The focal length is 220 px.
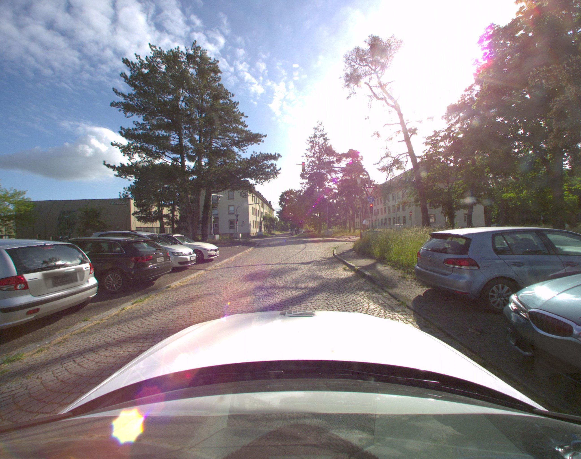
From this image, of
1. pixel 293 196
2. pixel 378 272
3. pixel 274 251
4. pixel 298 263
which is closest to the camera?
pixel 378 272

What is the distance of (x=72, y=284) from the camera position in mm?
3937

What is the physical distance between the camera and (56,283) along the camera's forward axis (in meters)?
3.69

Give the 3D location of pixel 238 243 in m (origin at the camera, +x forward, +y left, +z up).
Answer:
(23.71, 6.11, -1.70)

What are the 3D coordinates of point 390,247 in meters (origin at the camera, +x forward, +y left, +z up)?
(9.17, -4.04, -0.80)

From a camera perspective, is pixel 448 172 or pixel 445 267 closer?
pixel 445 267

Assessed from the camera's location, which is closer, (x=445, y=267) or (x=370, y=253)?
(x=445, y=267)

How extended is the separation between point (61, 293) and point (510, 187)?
87.2 feet

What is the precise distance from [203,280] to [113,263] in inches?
94.3

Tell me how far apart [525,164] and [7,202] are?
58870 millimetres

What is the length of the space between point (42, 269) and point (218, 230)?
50.3 m

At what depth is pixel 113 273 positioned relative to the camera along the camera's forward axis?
5568mm

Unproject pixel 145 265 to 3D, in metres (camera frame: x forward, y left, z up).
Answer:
(5.84, 4.02, -1.00)

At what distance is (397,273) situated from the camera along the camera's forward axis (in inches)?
263

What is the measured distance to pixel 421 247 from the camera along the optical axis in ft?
16.3

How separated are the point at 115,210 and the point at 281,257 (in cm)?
5858

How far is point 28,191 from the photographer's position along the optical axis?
31.0m

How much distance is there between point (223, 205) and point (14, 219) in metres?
31.2

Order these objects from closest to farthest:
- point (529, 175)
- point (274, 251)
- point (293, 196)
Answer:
point (274, 251) → point (529, 175) → point (293, 196)

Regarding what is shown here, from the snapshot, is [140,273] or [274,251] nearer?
[140,273]

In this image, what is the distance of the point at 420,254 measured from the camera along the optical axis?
494 centimetres

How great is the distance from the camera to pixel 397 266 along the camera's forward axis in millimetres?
7513

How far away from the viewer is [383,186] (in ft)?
72.1
